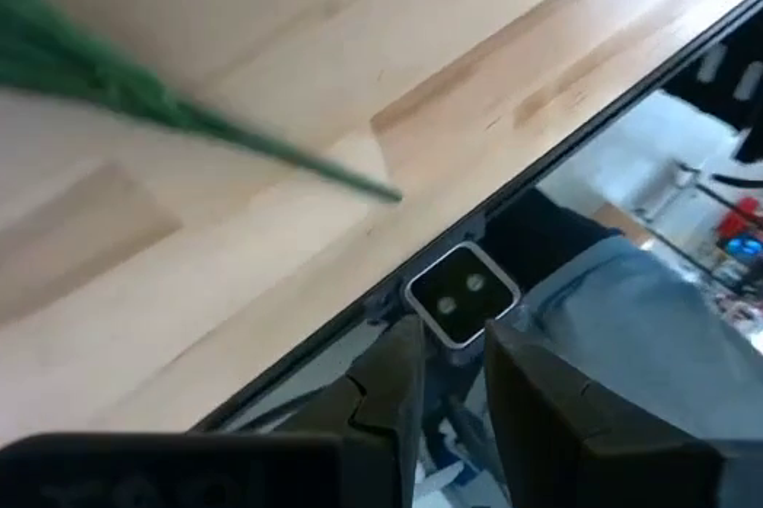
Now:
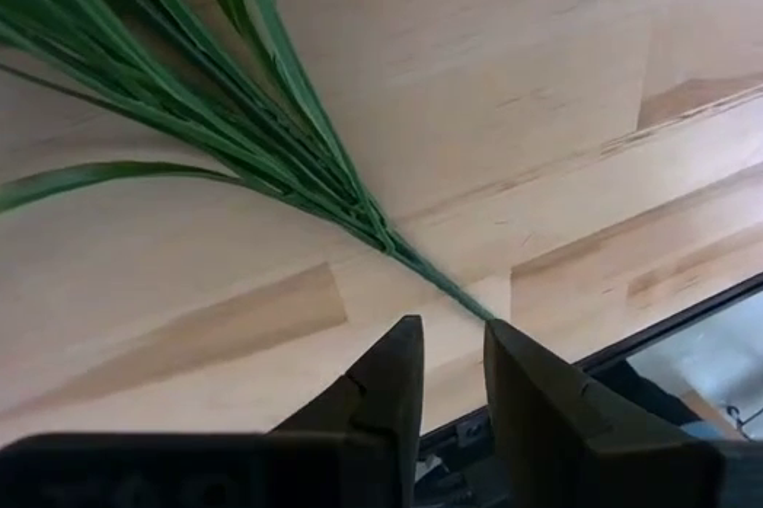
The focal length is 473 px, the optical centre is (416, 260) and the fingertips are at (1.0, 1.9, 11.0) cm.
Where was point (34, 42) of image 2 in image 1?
out of view
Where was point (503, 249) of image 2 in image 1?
[353, 95]
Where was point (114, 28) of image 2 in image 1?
out of view
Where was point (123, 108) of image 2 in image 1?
out of view
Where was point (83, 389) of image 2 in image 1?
out of view
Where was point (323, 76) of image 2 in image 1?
out of view
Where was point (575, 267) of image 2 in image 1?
[449, 101]
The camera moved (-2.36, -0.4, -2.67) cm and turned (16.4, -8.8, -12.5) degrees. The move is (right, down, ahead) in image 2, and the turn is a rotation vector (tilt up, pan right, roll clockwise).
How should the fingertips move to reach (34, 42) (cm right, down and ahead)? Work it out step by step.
In image 1: out of view, so can't triangulate
Estimated depth: about 9.0 cm
Right of the camera = (x - centre x) * depth / focal length = (34 - 416) * 9.0 / 473 = -7.3 cm
Down from the camera = (y - centre y) * depth / focal length = (42 - 260) * 9.0 / 473 = -4.1 cm
From the fingertips = (right, down, depth) - fingertips = (-7.3, -4.1, 9.0) - (1.0, 1.9, 11.0) = (-8.3, -6.0, -2.0) cm
If I closed now, would that point be between the fingertips? no
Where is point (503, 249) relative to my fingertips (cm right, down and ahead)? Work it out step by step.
In image 1: (353, 95)
Lens distortion: small
Without the rotation = (353, 95) rotated by (-16.4, 8.8, 12.5) degrees = (448, 235)
Disparity in x = 448 - 503 = -55 px
Pixels from centre = 448 - 416 = 32 px
Depth = (focal length * move right - pixels from centre * move ahead) / disparity = (473 * (-2.36) - 32 * (-2.67)) / (-55) = (-1116.28 - (-85.44)) / (-55) = -1030.84 / (-55) = 18.7 cm
Right of the camera = (x - centre x) * depth / focal length = (503 - 416) * 18.7 / 473 = 3.4 cm
Down from the camera = (y - centre y) * depth / focal length = (249 - 260) * 18.7 / 473 = -0.4 cm
From the fingertips = (right, down, depth) - fingertips = (3.4, -0.4, 18.7) - (1.0, 1.9, 11.0) = (2.4, -2.3, 7.7) cm
If I closed now, would that point be between the fingertips? no
